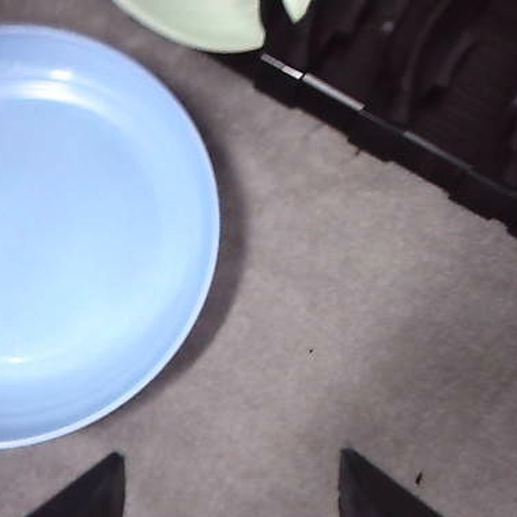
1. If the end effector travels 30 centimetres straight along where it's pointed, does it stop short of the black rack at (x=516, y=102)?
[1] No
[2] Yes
[1]
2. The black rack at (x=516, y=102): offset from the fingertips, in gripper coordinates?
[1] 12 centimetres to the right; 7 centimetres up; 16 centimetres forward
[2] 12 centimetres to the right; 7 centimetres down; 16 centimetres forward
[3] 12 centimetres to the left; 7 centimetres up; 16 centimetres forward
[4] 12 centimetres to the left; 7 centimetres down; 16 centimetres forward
[1]
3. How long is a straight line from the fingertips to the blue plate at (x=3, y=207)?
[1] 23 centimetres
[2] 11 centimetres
[1]
